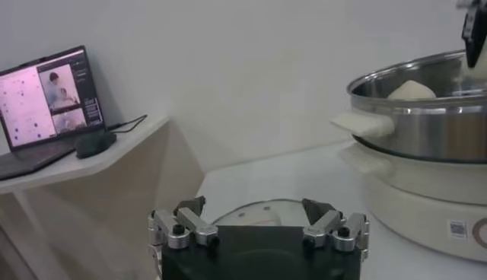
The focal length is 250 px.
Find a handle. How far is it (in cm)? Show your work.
Position in the image: (367, 125)
Opposite edges: (334, 118), (393, 130)
Size in pixels = √((393 - 334)² + (130 - 118)²) = 60 px
Physical size ≈ 8.3 cm
Distance from the camera = focal length · physical size / size in pixels = 250 · 8.3 / 60 = 34.6 cm
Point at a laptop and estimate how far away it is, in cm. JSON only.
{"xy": [49, 105], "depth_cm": 76.0}
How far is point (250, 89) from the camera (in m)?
0.717
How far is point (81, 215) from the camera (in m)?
0.936
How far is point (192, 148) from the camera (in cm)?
79.8
